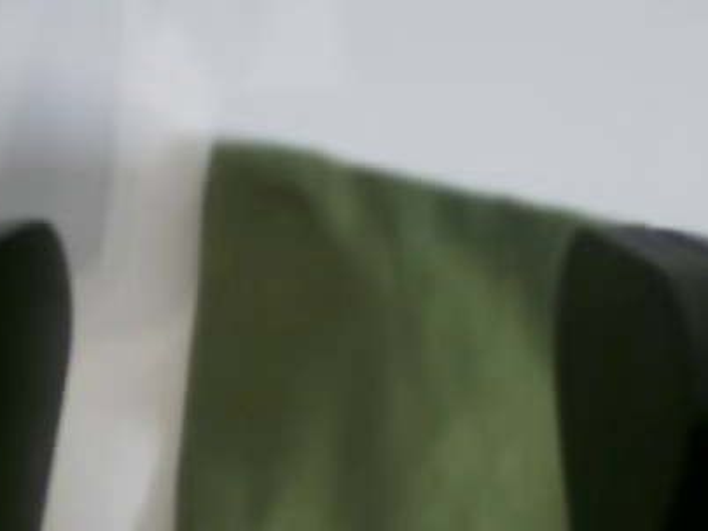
Prompt: Could you figure out which of pixel (374, 79) and pixel (177, 425) is farther away? Tell me briefly.
Response: Between pixel (374, 79) and pixel (177, 425), the one lying at greater depth is pixel (374, 79).

Prompt: depth from camera for pixel (35, 107)
[meters] Tell me briefly.
Response: Looking through the camera, pixel (35, 107) is about 0.157m away.

Prompt: For this image, is pixel (56, 2) less than 0.08m away from the camera? Yes or no?
Response: no

Prompt: please estimate depth for pixel (212, 109)
[meters] Tell me briefly.
Response: The distance from the camera to pixel (212, 109) is 0.162m.

Prompt: Could you check if pixel (287, 35) is closer to the camera than 0.078m? Yes or no?
Response: no

Prompt: how far away is pixel (13, 49) from the camera in this shot
[meters] Tell me briefly.
Response: From the lens, pixel (13, 49) is about 0.159m away.

